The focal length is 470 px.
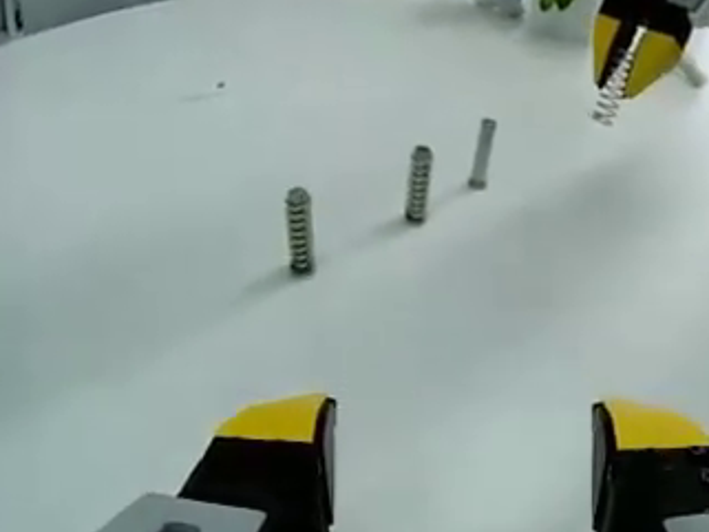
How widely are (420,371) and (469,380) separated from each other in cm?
2.6

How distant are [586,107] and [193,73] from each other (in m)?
0.509

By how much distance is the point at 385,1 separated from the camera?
893 millimetres

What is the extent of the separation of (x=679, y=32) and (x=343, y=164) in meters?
0.278

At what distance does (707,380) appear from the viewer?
0.713 ft

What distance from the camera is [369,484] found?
0.197 metres

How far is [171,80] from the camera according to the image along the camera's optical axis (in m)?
0.526

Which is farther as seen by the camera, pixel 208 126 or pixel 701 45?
pixel 701 45

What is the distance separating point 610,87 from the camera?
0.787 feet

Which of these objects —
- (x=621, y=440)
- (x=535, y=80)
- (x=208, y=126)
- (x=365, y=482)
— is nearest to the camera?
(x=621, y=440)

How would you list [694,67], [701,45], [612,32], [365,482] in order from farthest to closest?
[701,45] → [694,67] → [612,32] → [365,482]

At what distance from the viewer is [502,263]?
0.302 meters

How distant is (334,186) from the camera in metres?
0.365

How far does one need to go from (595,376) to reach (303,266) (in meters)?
0.183

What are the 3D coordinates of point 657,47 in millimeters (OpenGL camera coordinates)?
(175, 127, -210)

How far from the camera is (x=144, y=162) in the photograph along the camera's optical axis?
1.269ft

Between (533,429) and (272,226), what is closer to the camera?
(533,429)

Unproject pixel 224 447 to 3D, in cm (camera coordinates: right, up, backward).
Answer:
(-2.8, -3.7, -8.8)

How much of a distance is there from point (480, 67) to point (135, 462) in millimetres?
609

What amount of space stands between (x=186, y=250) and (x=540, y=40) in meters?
0.742

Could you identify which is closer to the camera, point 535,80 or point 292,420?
point 292,420

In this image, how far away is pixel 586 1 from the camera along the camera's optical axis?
67.6 cm

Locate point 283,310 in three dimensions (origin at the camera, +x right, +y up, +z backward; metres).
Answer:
(-0.042, -0.026, -0.273)
